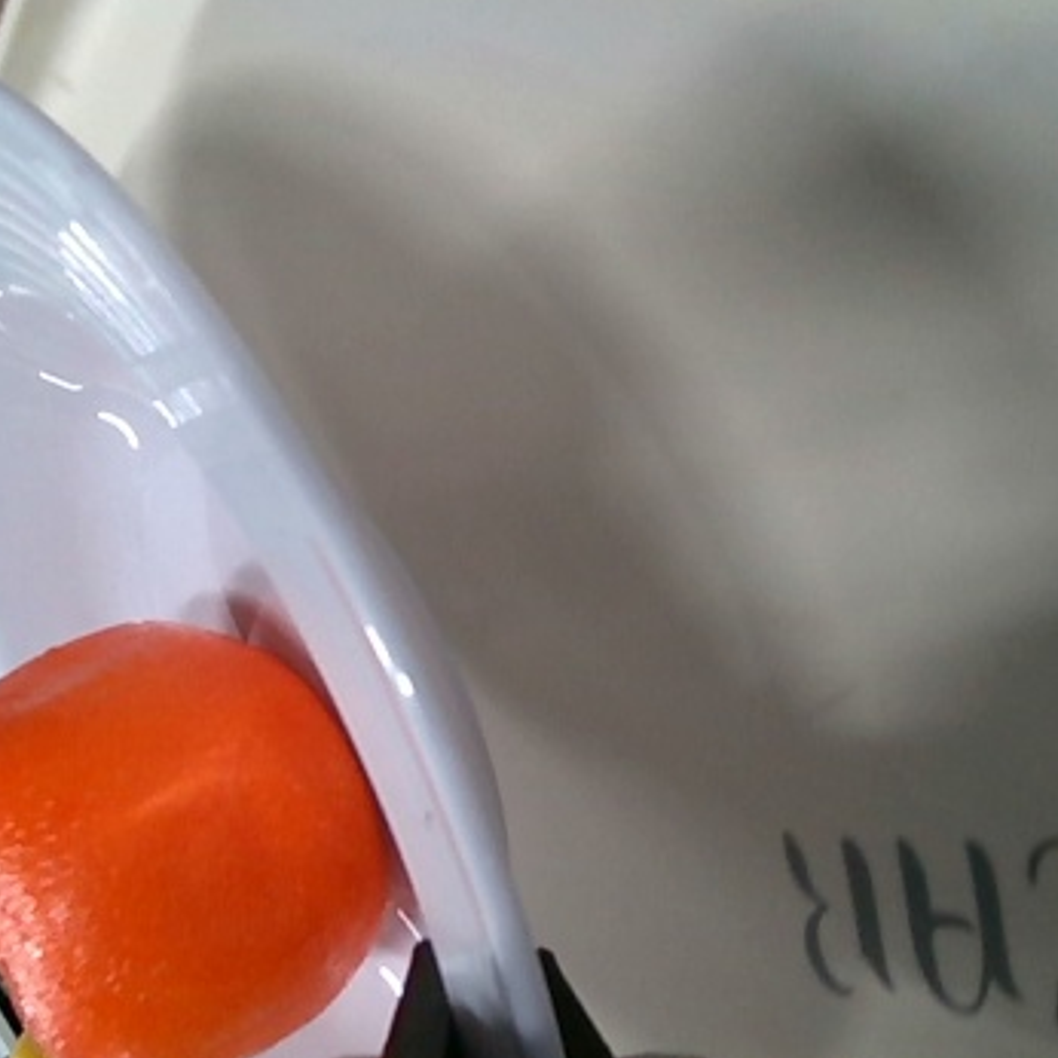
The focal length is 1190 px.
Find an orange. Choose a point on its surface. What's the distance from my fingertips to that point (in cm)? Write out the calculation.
Where the fingertips would meet: at (501, 1001), depth ≈ 16.4 cm
Orange: at (160, 833), depth ≈ 15.2 cm
Forward = object depth - fingertip depth = 15.2 - 16.4 = -1.2 cm
Right of the fingertips ≈ -4.3 cm
Down from the fingertips ≈ -2.6 cm
Total distance = √(forward² + right² + down²) = √((-1.2)² + (-4.3)² + (-2.6)²) = 5.2 cm
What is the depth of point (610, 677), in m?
0.196
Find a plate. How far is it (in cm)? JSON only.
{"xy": [93, 460], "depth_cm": 20.3}
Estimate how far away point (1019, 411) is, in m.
0.123
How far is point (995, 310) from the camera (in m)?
0.120
